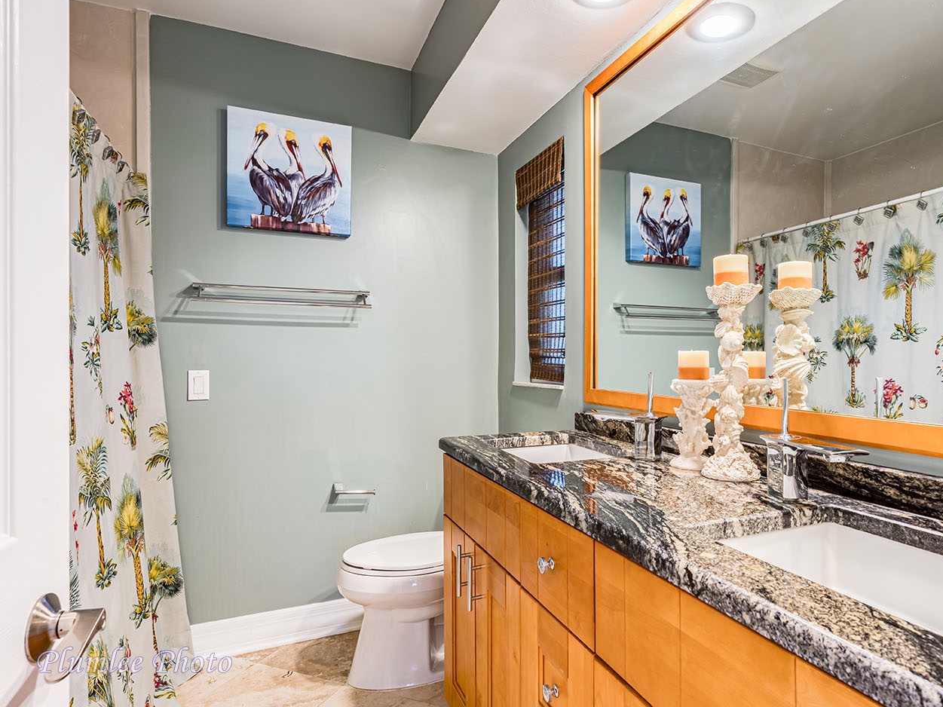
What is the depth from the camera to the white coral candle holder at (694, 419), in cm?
141.2
